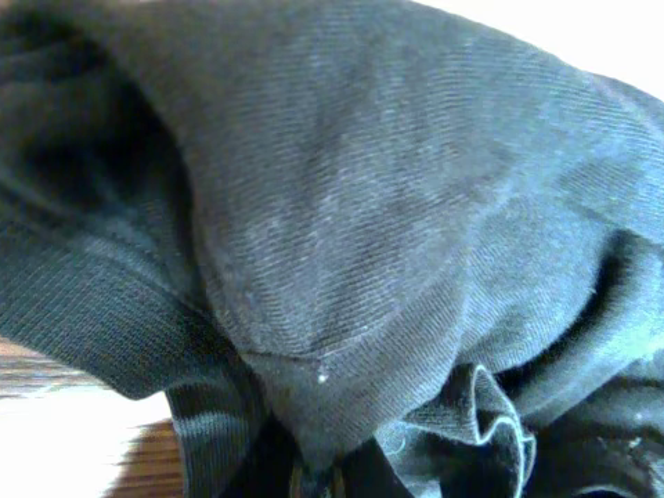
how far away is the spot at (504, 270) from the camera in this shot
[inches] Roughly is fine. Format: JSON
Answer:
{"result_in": 3}
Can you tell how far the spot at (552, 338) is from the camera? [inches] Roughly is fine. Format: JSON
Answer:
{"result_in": 4}
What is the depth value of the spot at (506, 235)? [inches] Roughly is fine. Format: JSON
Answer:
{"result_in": 3}
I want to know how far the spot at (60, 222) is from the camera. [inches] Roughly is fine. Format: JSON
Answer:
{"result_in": 2}
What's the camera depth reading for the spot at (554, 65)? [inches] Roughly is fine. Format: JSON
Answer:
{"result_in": 3}
